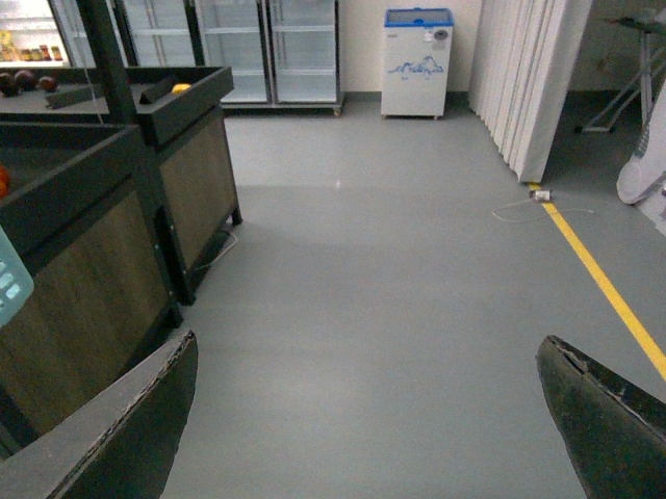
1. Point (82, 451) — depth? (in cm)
Approximately 6.2 cm.
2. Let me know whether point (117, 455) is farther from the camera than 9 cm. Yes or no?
no
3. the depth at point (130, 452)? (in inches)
2.8 in from the camera.
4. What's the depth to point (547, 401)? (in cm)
It's 9.6 cm away.
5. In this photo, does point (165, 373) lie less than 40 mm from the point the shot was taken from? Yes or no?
no
